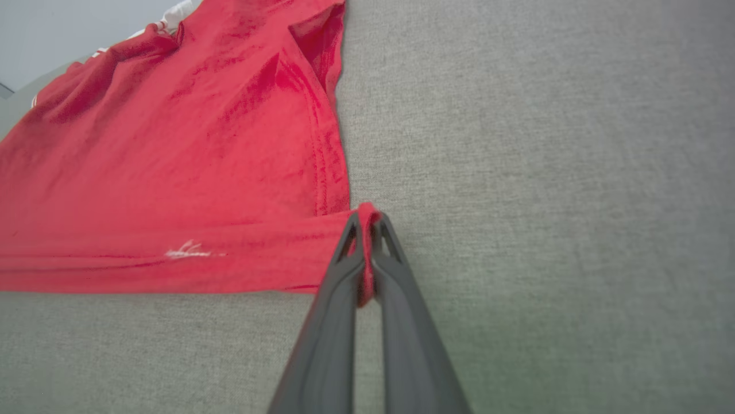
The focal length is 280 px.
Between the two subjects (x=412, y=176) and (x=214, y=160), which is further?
(x=214, y=160)

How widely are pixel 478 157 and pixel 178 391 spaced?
18.2 cm

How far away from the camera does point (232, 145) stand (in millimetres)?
179

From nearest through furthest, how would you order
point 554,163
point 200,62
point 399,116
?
1. point 554,163
2. point 399,116
3. point 200,62

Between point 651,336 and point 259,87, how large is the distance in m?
0.240

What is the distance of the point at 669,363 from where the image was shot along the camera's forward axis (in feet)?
0.293

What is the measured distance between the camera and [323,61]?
7.65 inches

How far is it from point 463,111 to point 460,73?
0.098ft

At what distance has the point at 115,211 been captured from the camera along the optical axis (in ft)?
0.580

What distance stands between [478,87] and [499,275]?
104 millimetres

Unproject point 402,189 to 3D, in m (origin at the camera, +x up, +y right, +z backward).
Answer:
(0.007, 0.017, -0.138)

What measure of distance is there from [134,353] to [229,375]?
0.199 feet

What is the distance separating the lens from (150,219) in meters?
0.166

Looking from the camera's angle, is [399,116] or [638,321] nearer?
[638,321]

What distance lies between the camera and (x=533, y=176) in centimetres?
12.7

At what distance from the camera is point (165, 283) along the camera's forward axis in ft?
0.486

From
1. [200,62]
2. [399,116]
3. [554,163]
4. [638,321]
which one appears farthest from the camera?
[200,62]

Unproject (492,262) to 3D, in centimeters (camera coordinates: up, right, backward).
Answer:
(-2.4, 5.2, -11.6)

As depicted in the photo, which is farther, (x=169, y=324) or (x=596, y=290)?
(x=169, y=324)

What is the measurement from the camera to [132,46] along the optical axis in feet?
0.869

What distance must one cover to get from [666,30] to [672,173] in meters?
0.103

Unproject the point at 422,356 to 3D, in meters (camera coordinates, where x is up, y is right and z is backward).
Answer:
(-0.031, 0.011, -0.057)

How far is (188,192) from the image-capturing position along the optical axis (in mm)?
169
